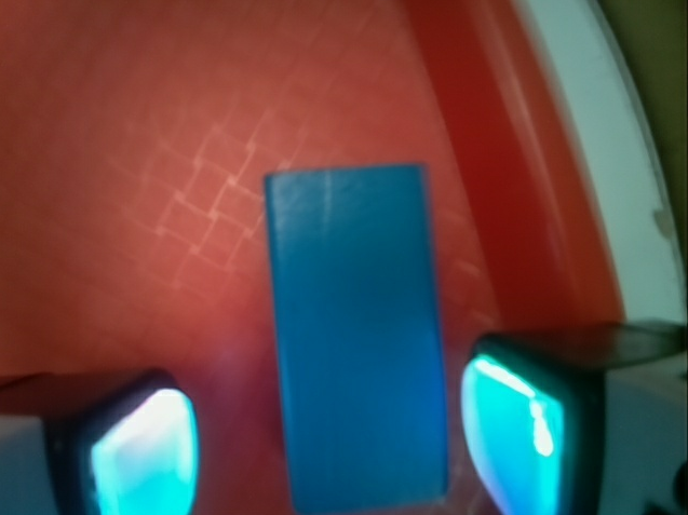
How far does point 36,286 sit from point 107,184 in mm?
29

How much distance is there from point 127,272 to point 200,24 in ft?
0.198

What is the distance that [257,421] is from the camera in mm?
78

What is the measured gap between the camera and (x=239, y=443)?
3.06 inches

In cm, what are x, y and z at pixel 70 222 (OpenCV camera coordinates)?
(-6.2, -0.8, 7.5)

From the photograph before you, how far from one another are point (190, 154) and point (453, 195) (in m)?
0.062

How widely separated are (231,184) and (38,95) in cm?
5.2

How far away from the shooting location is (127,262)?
76 millimetres

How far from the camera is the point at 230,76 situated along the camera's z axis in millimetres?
80

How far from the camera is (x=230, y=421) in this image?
3.06 inches

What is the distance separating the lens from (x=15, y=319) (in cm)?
7.3

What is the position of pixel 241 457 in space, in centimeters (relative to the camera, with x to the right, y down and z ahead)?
(-2.3, 4.5, 7.8)

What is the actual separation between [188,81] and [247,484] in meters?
0.094

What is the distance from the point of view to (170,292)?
0.077m

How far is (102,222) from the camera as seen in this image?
0.076 metres

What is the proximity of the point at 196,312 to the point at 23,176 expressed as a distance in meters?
0.052

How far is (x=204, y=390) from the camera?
77mm

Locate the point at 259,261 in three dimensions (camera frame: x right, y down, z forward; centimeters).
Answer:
(-1.9, 0.1, 7.9)
